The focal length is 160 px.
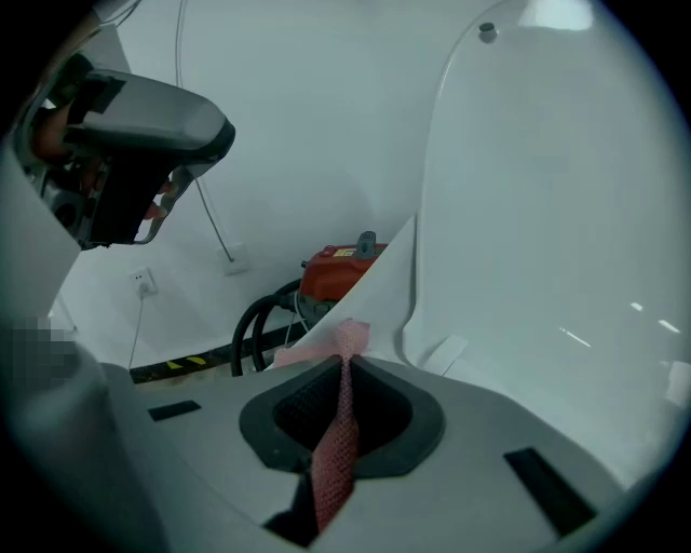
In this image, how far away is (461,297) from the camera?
0.106 meters

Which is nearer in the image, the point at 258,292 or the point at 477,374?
the point at 477,374

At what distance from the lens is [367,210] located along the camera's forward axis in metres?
0.677

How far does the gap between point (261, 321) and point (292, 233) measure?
333mm

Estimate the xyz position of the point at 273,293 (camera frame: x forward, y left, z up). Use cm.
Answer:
(59.2, 27.7, -6.3)

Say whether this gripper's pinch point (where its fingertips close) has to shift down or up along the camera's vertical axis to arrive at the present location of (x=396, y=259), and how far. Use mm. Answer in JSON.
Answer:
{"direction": "up", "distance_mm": 68}

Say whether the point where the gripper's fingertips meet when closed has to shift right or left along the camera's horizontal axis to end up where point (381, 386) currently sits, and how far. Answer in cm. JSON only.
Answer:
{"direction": "right", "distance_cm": 2.4}

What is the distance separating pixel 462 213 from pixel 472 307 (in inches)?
2.65

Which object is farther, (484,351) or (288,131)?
(288,131)

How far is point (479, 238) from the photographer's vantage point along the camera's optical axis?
0.092 meters

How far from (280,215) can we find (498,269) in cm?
57.4

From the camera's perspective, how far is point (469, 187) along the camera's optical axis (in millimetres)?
91

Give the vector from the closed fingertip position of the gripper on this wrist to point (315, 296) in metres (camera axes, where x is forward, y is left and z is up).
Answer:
(0.251, 0.061, 0.009)

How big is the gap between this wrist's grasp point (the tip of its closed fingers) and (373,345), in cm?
4.5

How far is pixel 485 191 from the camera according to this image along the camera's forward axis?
0.275ft

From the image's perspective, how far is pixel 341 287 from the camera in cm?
32.6

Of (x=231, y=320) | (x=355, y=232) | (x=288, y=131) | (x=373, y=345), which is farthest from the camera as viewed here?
(x=355, y=232)

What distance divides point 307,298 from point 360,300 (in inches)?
10.10

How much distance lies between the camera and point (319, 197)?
0.558m

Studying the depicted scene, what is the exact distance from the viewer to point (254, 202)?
1.501ft

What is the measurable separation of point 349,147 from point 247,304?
2.331ft

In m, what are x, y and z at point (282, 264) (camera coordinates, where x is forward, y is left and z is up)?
(0.574, 0.234, 0.046)

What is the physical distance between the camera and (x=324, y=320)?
0.471 feet

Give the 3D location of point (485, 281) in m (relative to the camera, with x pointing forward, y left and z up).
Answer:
(0.093, -0.095, -0.003)

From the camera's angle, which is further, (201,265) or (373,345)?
(201,265)

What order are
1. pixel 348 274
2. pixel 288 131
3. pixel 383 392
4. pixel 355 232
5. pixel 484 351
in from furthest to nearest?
1. pixel 355 232
2. pixel 288 131
3. pixel 348 274
4. pixel 484 351
5. pixel 383 392

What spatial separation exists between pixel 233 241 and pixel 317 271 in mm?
335
